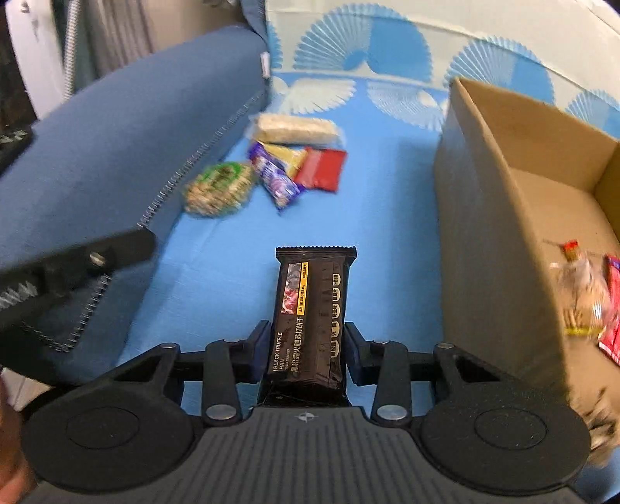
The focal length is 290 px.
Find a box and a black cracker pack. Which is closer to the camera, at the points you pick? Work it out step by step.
Box: pixel (528, 179), depth: about 28.4 cm
Black cracker pack: pixel (306, 359), depth: about 13.1 cm
Depths: 13.1 < 28.4
Closer to the camera: black cracker pack
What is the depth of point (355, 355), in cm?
10.6
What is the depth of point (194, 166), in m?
0.331
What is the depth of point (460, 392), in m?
0.060
